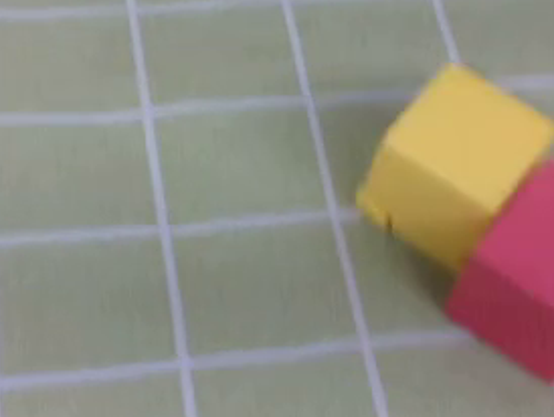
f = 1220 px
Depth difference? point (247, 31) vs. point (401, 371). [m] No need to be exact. Approximately 0.06 m.
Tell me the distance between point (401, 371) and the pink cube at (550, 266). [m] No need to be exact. Approximately 0.05 m.
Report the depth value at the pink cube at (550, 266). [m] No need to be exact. Approximately 0.30 m.
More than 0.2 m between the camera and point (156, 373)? Yes.
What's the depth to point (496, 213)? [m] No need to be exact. Approximately 0.31 m.
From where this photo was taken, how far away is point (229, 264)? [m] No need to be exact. Approximately 0.33 m.
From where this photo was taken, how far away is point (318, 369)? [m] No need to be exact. Approximately 0.32 m.
